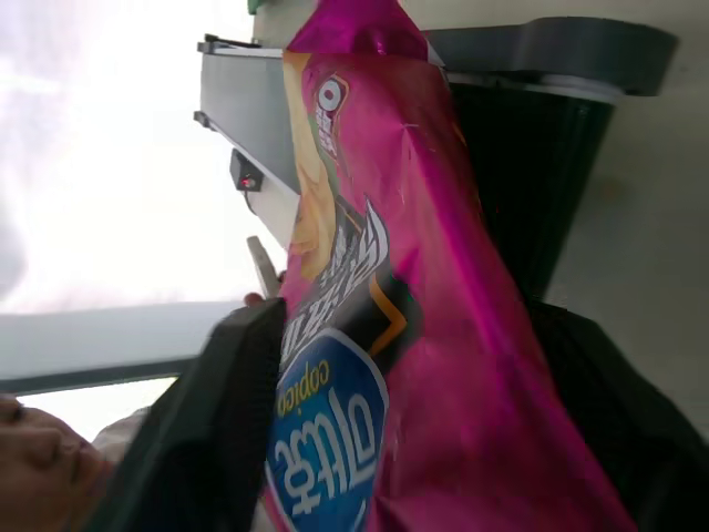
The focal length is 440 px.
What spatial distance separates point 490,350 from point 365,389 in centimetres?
3.6

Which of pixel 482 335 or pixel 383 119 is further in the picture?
pixel 383 119

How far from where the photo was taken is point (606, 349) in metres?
0.07

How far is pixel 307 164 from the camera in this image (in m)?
0.16

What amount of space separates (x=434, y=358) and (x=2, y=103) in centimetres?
101.4

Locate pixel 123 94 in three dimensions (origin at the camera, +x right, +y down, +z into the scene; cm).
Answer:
(-44.5, -33.5, 82.9)

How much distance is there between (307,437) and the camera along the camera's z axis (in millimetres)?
101

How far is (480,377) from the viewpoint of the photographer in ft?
0.20

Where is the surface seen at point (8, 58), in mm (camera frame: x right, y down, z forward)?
(-608, -370, 754)

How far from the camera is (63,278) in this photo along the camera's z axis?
0.95m

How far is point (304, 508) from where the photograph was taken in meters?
0.10

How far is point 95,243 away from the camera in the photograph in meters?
0.93

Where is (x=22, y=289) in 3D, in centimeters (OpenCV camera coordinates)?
(-71.8, 4.5, 92.9)

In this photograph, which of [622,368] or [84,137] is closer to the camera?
[622,368]

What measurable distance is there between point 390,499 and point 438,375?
0.066 ft

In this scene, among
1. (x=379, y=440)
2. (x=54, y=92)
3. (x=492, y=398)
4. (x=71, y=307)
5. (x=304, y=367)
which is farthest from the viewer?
(x=71, y=307)

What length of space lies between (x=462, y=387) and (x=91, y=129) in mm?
982

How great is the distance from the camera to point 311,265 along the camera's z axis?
158mm

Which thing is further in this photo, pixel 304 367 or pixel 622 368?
pixel 304 367

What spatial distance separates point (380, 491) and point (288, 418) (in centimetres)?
4.3

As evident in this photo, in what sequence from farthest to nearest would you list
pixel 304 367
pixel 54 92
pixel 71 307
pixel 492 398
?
1. pixel 71 307
2. pixel 54 92
3. pixel 304 367
4. pixel 492 398

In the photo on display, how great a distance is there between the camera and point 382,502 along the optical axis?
2.62 inches
